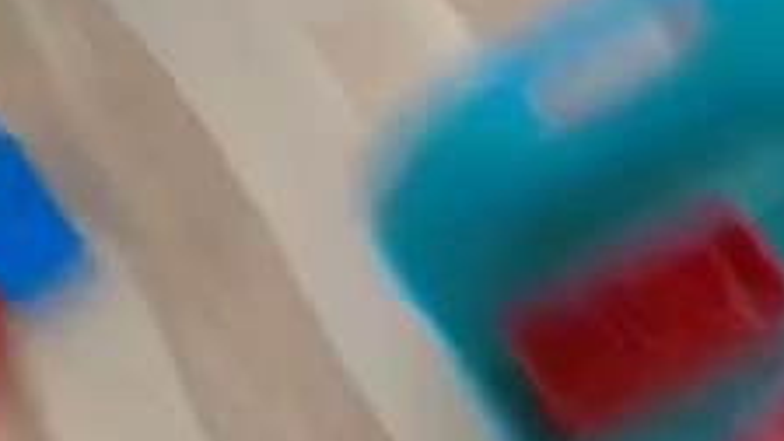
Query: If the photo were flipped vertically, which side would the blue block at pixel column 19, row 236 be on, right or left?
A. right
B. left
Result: B
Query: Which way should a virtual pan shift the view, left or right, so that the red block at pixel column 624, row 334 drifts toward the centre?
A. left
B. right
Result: B
